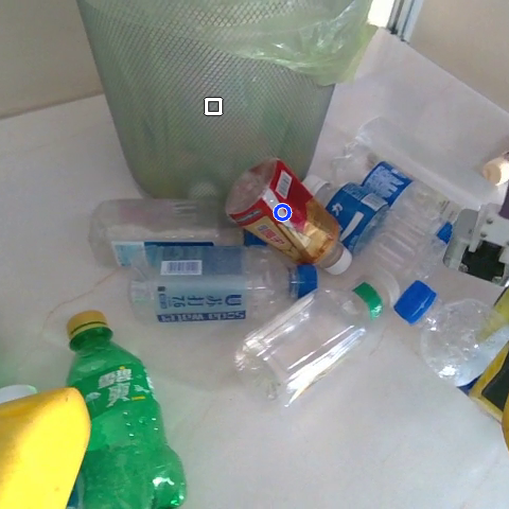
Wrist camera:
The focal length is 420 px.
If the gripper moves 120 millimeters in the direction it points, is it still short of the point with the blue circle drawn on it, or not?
yes

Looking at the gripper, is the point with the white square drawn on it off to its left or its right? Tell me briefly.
The point with the white square drawn on it? left.

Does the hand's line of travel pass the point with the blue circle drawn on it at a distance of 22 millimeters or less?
no

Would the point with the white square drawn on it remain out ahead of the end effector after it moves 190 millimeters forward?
yes

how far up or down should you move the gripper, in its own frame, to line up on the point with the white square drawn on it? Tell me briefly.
Looks like 35 millimeters up.

